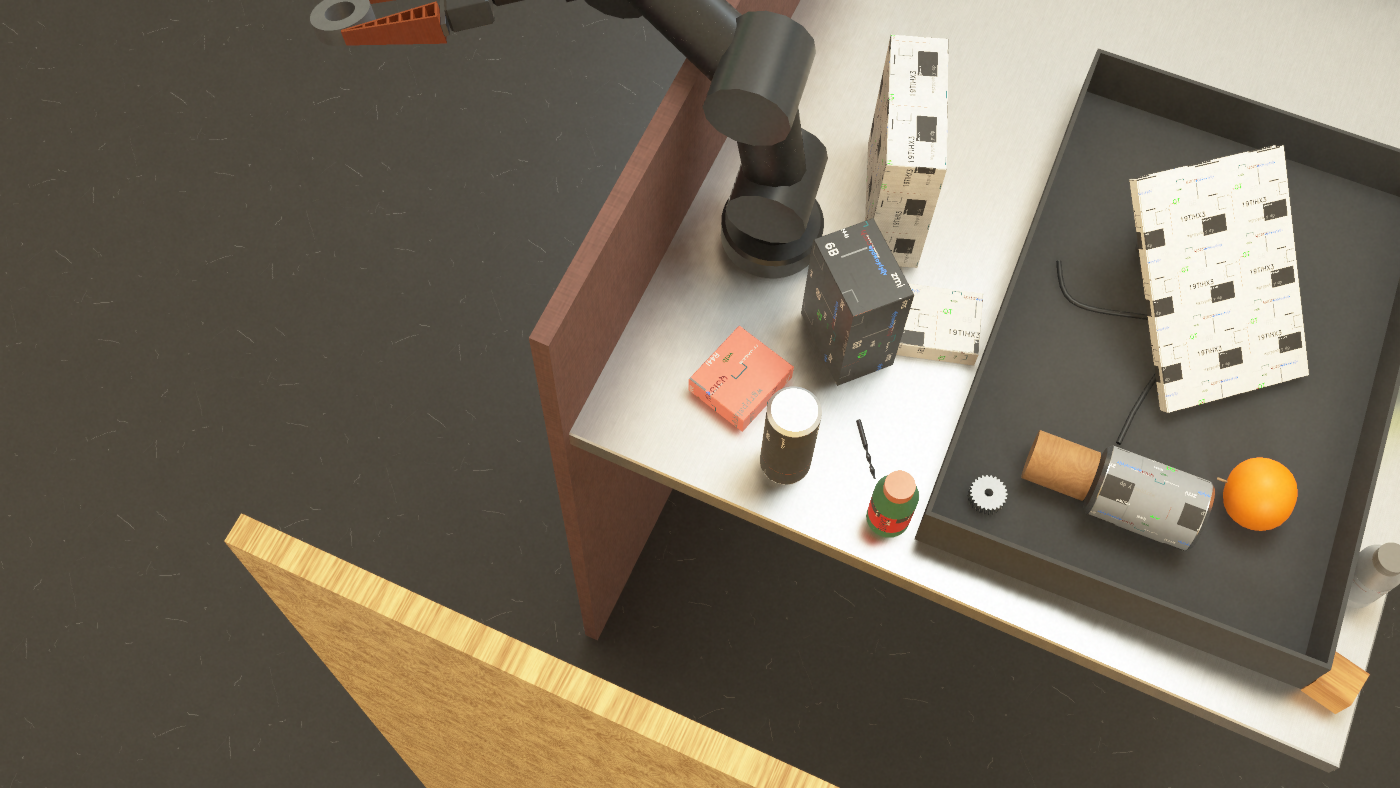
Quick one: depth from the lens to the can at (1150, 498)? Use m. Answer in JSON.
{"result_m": 1.50}
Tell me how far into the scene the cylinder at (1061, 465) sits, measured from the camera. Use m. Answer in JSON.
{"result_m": 1.53}
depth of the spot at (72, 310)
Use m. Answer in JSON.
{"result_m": 2.51}
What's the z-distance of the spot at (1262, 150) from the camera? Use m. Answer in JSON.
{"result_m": 1.56}
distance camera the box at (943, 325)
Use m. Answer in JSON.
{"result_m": 1.62}
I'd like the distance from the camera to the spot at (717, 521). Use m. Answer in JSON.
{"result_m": 2.38}
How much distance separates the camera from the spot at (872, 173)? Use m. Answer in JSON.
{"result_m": 1.66}
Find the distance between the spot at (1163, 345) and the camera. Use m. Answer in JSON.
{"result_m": 1.57}
